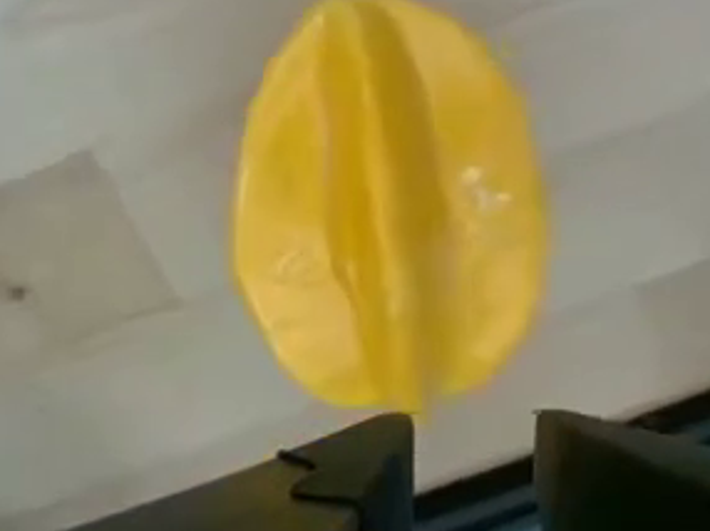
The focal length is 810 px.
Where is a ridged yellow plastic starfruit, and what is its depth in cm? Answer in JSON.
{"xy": [388, 199], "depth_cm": 15.8}
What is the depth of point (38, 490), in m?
0.255
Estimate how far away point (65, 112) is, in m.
0.199
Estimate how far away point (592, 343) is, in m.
0.245
